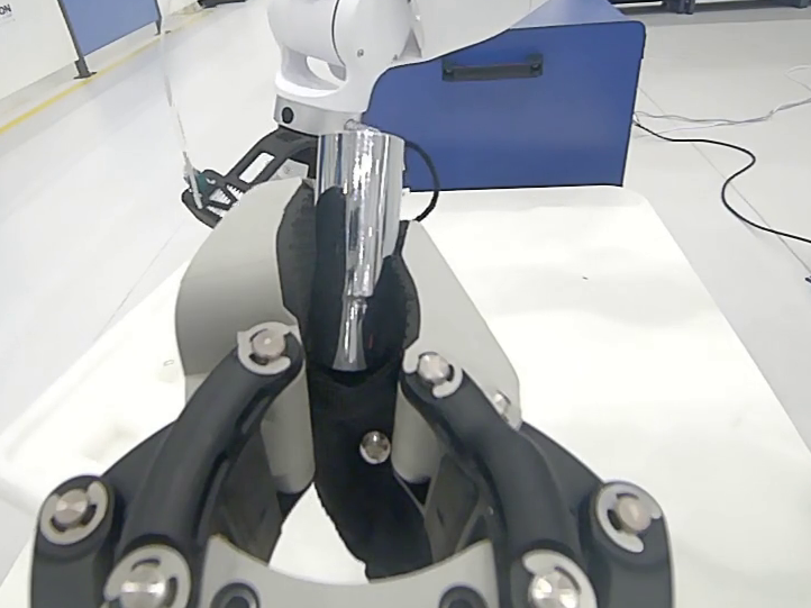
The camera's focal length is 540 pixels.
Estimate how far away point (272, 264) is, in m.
0.101
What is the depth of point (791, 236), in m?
1.611
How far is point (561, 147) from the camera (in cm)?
80.3
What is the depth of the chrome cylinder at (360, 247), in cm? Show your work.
Actual span ≈ 5.0 cm
Edge pixels: (360, 125), (360, 369)
Span in pixels = 369 - 125 = 244 px
Distance from the camera = focal length · actual span / span in pixels = 540 · 5.0 / 244 = 11.1 cm
